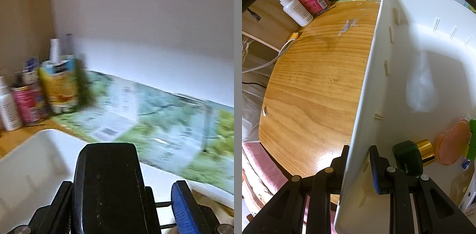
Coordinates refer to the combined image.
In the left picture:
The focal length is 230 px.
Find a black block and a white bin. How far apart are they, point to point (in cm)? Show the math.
Black block: at (112, 199), depth: about 9.7 cm
White bin: at (32, 180), depth: about 33.8 cm
Gap in the image plane: about 15.1 cm
Depth gap = 33.8 - 9.7 = 24.1 cm
Straight-line distance = sqrt(gap in the image plane^2 + depth gap^2) = sqrt(15.1^2 + 24.1^2) = 28.4 cm
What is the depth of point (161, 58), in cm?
38.8
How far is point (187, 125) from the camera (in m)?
0.41
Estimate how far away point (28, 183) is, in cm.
33.2
